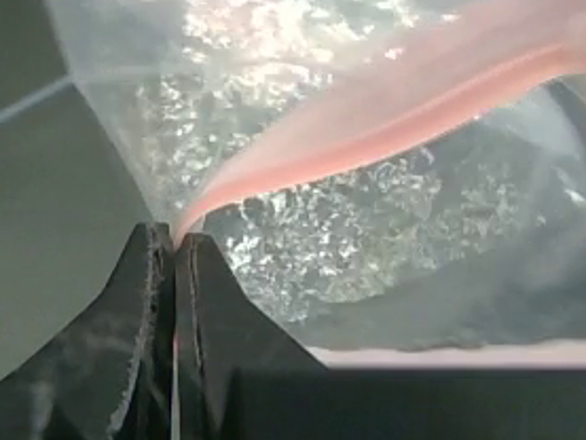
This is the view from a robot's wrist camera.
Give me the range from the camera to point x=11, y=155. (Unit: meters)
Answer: ~0.245 m
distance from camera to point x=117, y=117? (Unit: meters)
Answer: ~0.262 m
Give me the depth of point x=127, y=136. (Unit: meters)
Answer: ~0.264 m
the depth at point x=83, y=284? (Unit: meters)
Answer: ~0.269 m
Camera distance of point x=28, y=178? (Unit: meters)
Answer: ~0.250 m
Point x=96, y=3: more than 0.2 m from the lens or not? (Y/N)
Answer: Y
